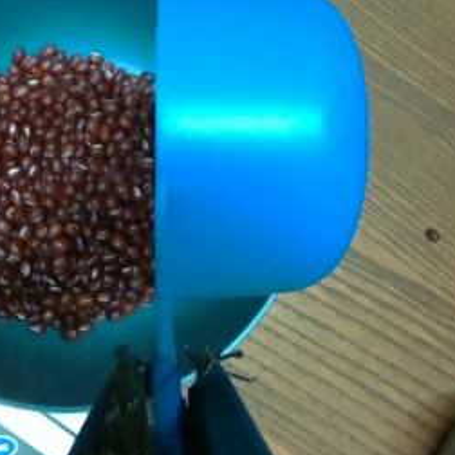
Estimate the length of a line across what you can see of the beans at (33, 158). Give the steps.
Actual size ≈ 12.1 cm
Endpoints: (33, 53), (33, 331)
Size in the image = 331 − 53 = 278 px
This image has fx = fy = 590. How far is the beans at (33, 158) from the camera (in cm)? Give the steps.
Depth = focal length × actual size / size in the image = 590 × 12.1 / 278 = 25.7 cm
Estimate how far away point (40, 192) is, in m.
0.244
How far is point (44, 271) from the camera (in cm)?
24.1
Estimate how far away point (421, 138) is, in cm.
35.0
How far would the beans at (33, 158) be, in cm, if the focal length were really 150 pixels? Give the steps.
Depth = focal length × actual size / size in the image = 150 × 12.1 / 278 = 6.5 cm
